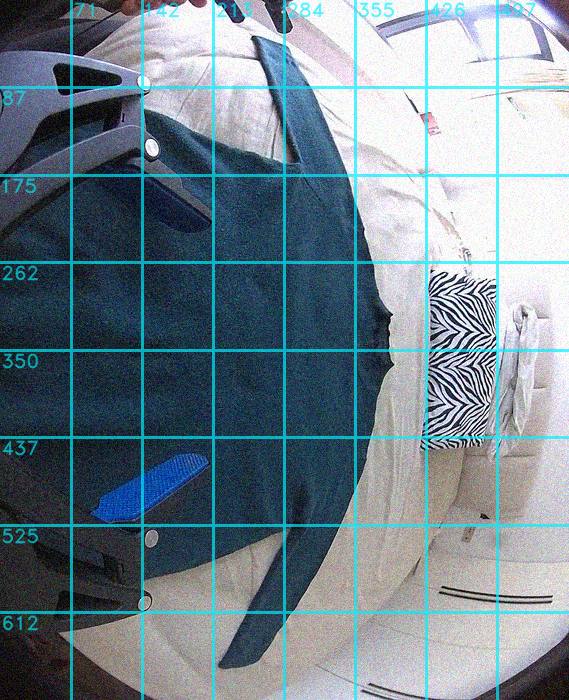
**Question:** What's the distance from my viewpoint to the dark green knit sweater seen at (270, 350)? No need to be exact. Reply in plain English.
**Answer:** Depth: 29 cm.

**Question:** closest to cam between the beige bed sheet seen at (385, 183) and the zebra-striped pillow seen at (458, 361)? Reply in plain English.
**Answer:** Closer: the beige bed sheet

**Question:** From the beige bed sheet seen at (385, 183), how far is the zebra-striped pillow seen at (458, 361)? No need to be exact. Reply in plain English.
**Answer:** 56 cm or so.

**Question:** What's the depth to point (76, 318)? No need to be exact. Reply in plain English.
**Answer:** Around 15 cm.

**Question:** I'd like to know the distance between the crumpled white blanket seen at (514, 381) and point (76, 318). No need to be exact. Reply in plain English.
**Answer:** I'd say 116 cm.

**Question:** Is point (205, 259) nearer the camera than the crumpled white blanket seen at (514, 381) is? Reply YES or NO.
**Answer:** YES

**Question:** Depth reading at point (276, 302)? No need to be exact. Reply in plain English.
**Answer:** Somewhere near 30 cm.

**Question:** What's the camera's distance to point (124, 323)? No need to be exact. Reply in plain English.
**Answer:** Point (124, 323) sits about 18 cm away.

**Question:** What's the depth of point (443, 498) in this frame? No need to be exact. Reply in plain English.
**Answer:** It's about 104 cm away.

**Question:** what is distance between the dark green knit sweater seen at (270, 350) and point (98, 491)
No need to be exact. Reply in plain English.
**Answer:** Somewhere around 22 cm.

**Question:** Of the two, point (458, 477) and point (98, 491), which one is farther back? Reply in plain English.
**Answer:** Point (458, 477) is further away.

